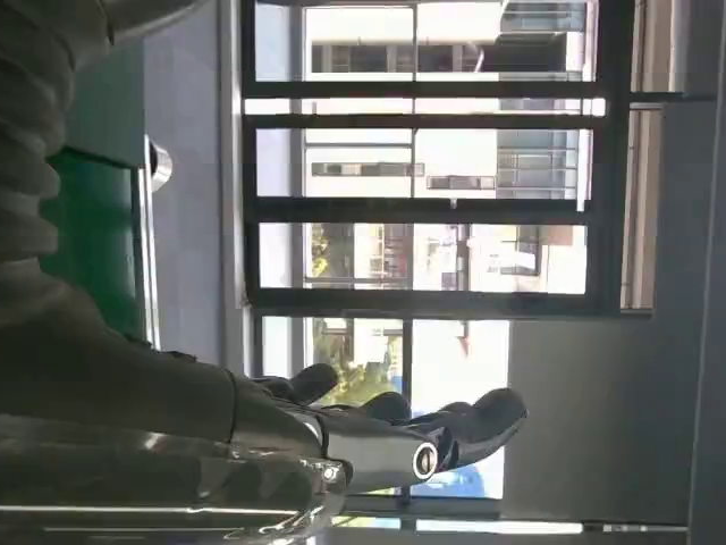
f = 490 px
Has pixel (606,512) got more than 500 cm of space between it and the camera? No
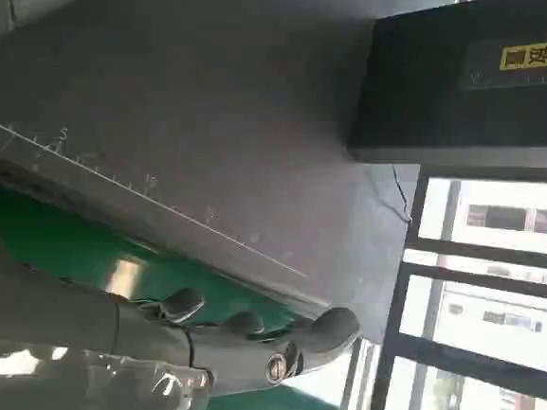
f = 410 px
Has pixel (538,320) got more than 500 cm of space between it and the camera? No
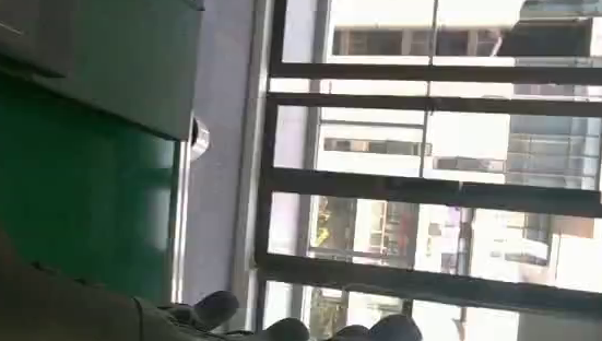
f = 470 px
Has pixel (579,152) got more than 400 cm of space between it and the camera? No
